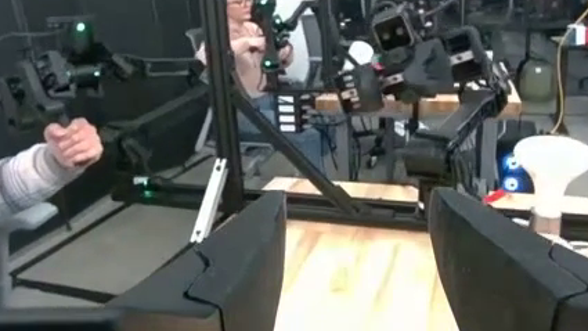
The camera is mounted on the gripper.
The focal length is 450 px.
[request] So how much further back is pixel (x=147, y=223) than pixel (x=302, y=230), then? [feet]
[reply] 6.4 feet.
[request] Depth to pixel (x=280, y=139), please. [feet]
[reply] 2.5 feet.
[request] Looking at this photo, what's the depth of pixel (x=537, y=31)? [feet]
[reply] 11.9 feet.
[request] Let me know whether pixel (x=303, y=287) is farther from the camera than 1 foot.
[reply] Yes.
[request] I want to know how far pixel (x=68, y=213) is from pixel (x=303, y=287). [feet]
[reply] 8.4 feet.
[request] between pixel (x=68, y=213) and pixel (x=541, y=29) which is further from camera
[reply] Pixel (x=541, y=29).
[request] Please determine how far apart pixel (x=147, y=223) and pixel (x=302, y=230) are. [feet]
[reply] 7.0 feet.
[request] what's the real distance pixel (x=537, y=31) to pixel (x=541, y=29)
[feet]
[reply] 0.1 feet.
